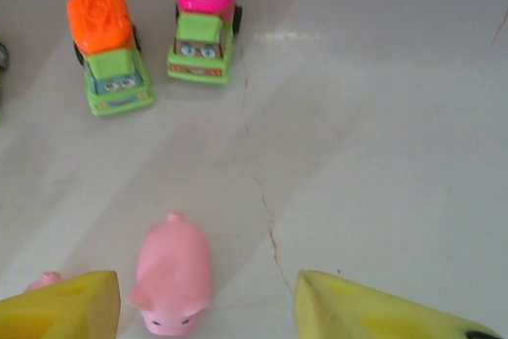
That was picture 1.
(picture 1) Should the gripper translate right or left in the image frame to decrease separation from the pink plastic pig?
left
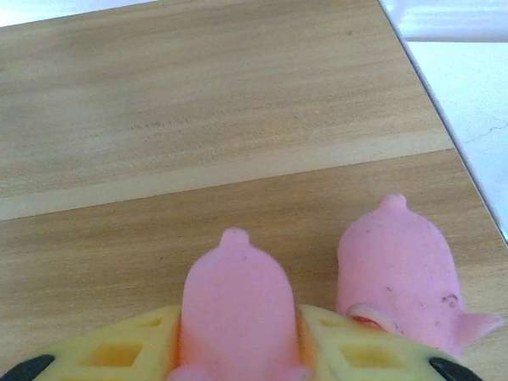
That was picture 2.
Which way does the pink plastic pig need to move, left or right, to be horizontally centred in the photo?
left
